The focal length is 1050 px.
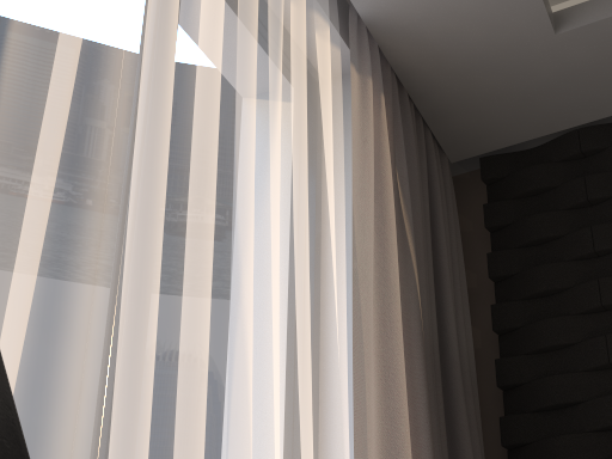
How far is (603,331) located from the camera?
11.1ft

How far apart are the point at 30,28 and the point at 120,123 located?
253 millimetres

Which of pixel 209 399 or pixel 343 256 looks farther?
pixel 343 256

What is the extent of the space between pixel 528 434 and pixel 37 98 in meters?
2.24

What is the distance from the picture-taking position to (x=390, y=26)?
3238mm

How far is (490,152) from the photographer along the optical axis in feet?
13.1

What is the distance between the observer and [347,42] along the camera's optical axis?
3.34 metres

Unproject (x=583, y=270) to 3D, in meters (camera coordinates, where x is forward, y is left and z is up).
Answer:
(3.51, -0.94, -0.14)

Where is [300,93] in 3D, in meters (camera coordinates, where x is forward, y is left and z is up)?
(2.67, 0.01, 0.34)

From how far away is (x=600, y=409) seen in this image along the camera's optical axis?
3.26 meters

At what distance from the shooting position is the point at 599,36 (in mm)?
3239

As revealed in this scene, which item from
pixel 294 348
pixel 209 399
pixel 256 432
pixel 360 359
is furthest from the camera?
pixel 360 359

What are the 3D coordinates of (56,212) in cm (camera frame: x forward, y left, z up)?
(172, 38, 3)

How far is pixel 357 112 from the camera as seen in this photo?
10.1 feet

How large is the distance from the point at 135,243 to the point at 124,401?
0.27 meters

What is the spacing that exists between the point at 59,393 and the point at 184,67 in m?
0.78

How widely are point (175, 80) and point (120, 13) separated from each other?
0.24 metres

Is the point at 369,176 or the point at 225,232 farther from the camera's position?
the point at 369,176

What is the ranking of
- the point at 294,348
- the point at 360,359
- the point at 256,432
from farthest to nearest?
the point at 360,359 → the point at 294,348 → the point at 256,432

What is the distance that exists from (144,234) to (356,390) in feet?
3.31

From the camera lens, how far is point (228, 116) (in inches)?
90.2

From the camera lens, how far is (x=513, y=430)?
3.41m

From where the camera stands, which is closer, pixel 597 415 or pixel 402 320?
pixel 402 320
